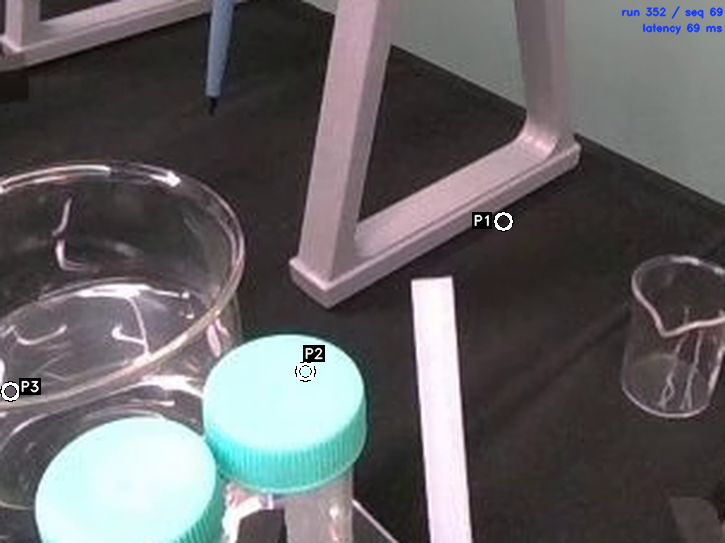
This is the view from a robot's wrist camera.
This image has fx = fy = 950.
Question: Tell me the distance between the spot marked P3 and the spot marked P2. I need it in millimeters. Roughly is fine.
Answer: 104 mm.

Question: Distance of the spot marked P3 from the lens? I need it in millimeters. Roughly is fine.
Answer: 266 mm.

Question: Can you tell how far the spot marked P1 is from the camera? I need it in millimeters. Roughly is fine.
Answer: 446 mm.

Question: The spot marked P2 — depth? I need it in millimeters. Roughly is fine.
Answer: 205 mm.

